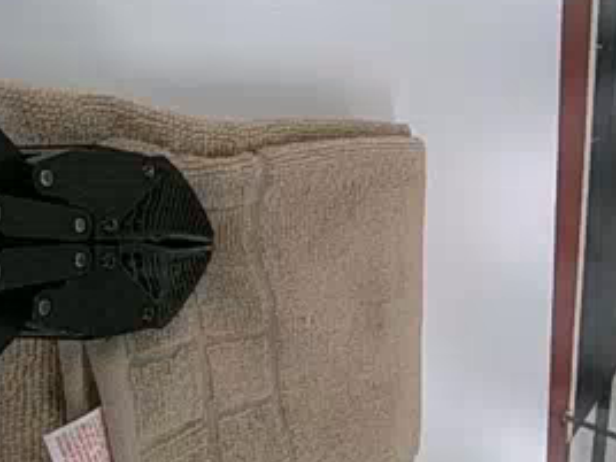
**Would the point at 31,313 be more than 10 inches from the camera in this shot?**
No.

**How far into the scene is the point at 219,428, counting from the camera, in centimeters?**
20.5 centimeters.

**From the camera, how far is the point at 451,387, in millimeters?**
341 millimeters.

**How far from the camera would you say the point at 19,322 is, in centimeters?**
12.9 centimeters.

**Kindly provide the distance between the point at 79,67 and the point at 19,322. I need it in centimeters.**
8.2 centimeters.

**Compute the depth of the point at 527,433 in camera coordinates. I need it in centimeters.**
44.7 centimeters.

